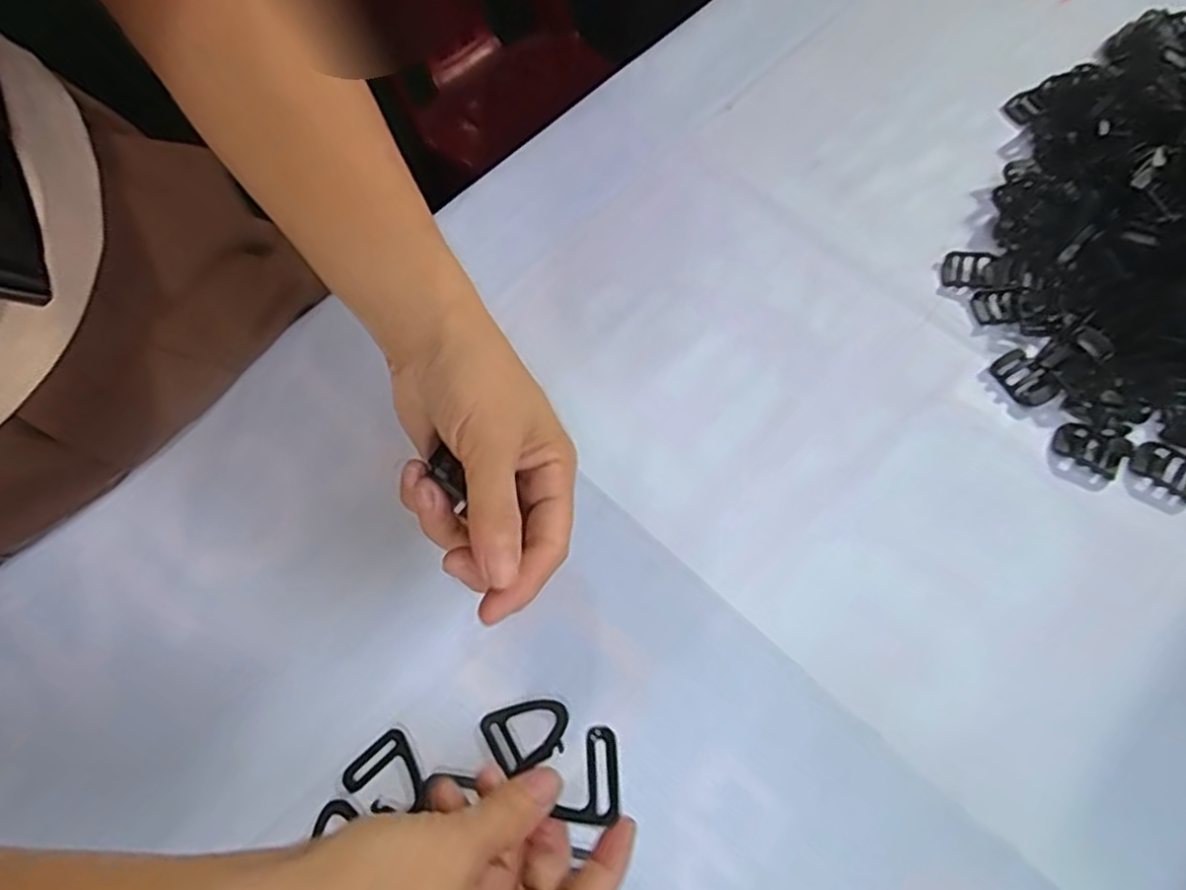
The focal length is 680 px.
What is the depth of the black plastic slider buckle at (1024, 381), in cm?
43.9
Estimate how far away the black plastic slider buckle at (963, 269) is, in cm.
47.4
